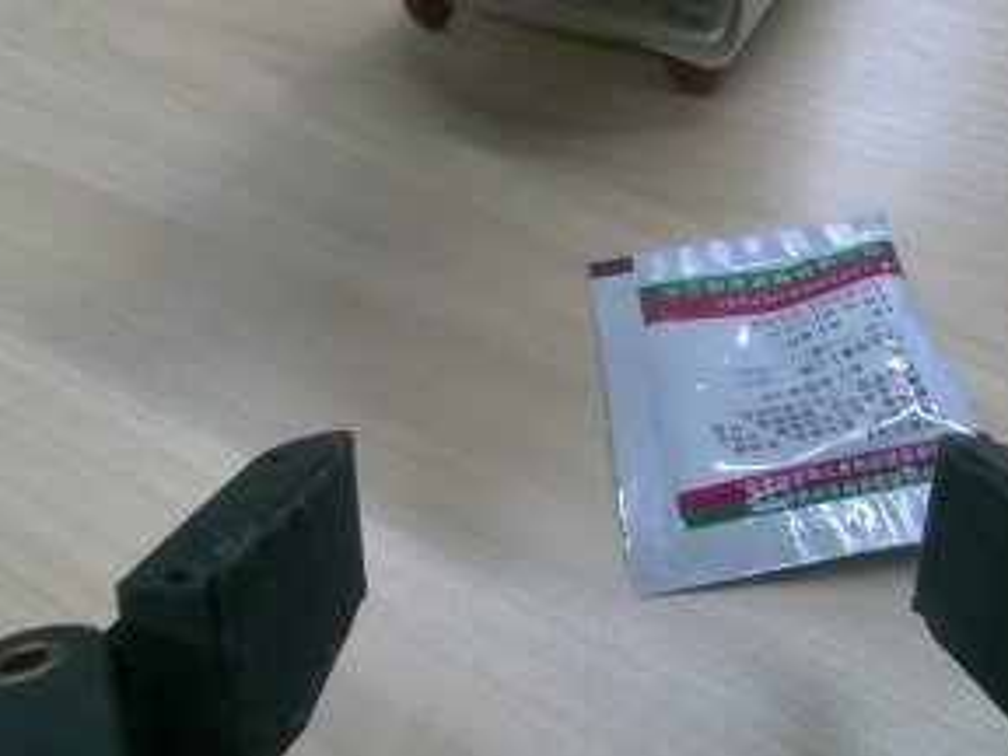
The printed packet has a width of 2.5 inches.
